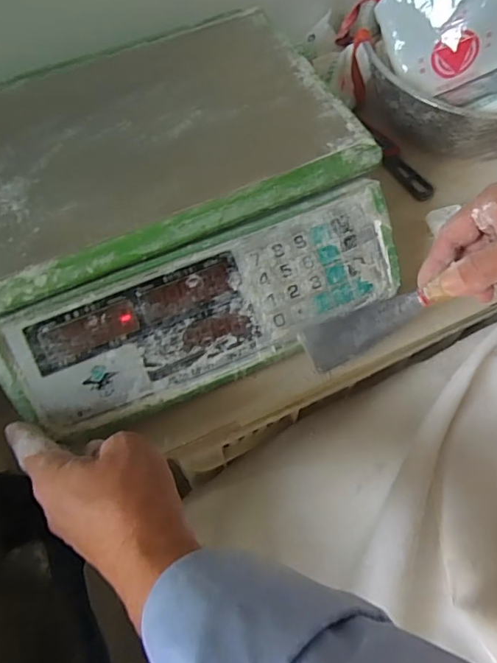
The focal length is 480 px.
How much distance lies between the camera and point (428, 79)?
43.7 cm

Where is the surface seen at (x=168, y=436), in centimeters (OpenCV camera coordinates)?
(-6.2, 8.0, 38.0)

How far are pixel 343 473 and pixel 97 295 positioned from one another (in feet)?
0.799

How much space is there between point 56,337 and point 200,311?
104mm

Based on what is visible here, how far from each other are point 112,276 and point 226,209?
0.311ft

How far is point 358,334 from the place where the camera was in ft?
1.204

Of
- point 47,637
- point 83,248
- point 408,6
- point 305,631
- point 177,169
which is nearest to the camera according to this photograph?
point 305,631

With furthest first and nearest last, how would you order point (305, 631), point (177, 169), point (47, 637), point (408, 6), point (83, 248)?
point (47, 637), point (408, 6), point (177, 169), point (83, 248), point (305, 631)

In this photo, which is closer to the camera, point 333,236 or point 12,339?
point 12,339

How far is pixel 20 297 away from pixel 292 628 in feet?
0.826

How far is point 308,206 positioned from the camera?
0.371m

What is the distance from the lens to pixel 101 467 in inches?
10.22

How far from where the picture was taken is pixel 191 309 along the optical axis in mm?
361

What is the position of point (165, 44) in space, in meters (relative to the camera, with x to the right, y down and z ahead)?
(-0.075, -0.260, 0.418)

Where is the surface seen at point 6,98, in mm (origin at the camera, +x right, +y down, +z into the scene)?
(-206, -199, 397)

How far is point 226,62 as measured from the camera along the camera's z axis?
0.408 m

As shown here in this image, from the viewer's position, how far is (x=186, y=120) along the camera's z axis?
382mm

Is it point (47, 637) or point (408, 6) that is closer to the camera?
point (408, 6)

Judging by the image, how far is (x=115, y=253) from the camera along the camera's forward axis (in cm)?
33.0

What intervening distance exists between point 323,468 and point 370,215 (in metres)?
0.213

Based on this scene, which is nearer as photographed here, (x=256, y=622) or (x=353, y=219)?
(x=256, y=622)

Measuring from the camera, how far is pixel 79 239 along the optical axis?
0.332 meters

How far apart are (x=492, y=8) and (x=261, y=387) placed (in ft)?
1.250
